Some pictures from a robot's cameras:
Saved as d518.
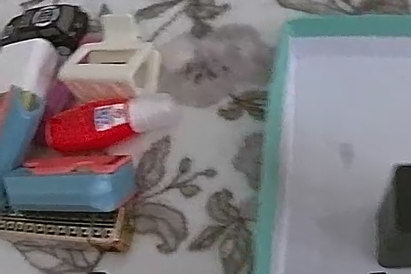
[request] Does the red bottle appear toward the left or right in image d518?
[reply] Left
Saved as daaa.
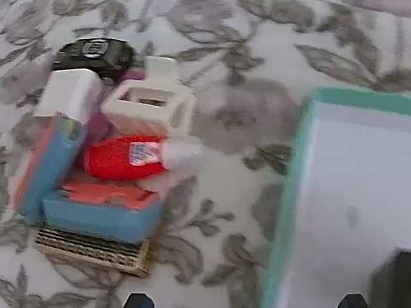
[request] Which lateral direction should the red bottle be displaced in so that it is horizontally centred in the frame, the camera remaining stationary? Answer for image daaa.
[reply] Right
